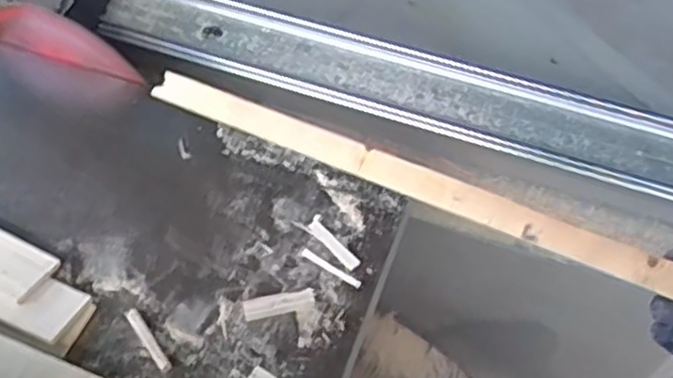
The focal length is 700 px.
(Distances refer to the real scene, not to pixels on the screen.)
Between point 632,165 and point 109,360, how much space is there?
2.334 feet

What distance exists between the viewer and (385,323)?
118.5cm

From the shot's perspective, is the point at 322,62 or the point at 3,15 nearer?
the point at 3,15

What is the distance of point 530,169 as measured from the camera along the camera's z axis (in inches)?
39.08

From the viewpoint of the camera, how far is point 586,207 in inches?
39.75

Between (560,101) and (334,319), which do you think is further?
(560,101)

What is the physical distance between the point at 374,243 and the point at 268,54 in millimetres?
424

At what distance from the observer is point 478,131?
3.147 feet

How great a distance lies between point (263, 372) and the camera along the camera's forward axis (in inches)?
25.57

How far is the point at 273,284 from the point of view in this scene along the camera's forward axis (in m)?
0.707

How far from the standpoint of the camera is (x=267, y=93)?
3.319ft

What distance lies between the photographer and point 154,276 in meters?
0.705

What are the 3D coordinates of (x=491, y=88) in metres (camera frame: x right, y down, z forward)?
(0.225, -0.146, 1.016)

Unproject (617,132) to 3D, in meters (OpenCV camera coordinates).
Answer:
(0.396, -0.080, 0.986)

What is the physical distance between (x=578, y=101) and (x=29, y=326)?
0.764 metres

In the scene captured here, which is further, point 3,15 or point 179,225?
point 3,15

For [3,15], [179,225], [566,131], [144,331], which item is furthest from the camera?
[566,131]

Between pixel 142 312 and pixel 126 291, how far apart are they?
0.034 m

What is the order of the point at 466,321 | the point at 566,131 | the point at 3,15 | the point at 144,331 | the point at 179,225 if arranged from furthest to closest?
the point at 466,321 → the point at 566,131 → the point at 3,15 → the point at 179,225 → the point at 144,331

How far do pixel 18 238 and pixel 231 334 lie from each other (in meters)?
0.239

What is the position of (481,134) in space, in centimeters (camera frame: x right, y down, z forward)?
(19.9, -7.4, 95.5)

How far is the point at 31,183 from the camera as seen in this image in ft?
2.532

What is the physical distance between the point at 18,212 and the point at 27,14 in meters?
0.257
